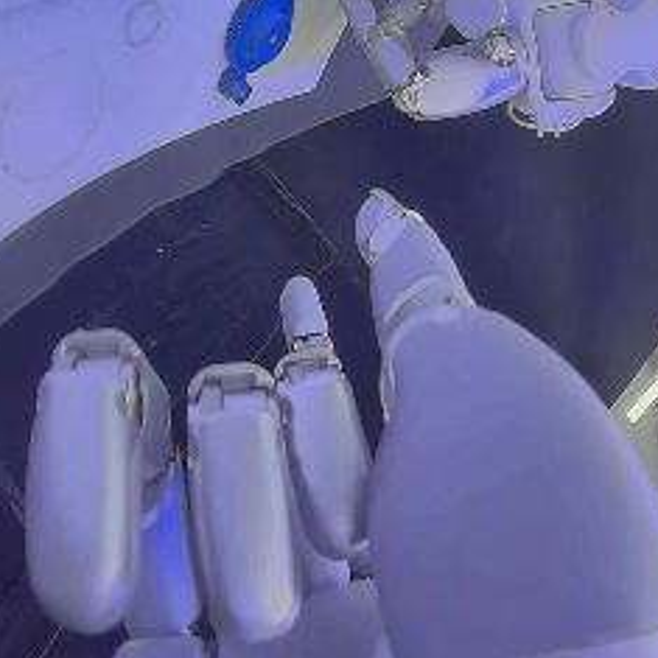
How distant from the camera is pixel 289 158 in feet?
3.167

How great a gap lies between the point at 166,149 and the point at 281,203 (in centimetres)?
71.7

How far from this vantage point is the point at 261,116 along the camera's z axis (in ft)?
1.251

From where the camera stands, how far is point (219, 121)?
322 mm

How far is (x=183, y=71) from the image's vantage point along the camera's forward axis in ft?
0.779

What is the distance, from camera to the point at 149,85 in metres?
0.220

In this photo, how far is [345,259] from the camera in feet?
3.367

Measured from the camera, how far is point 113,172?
24.6 centimetres

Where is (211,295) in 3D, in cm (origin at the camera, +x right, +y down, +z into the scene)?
(-25.8, -5.9, 81.9)

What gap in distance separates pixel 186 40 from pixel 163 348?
595 millimetres

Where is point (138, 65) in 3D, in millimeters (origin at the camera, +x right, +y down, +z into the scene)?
(-121, -126, 201)

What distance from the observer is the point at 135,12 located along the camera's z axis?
171mm

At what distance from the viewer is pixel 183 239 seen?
2.655 ft

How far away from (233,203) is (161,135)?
66.2 cm

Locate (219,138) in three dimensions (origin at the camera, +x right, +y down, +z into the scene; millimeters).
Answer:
(-107, -143, 343)
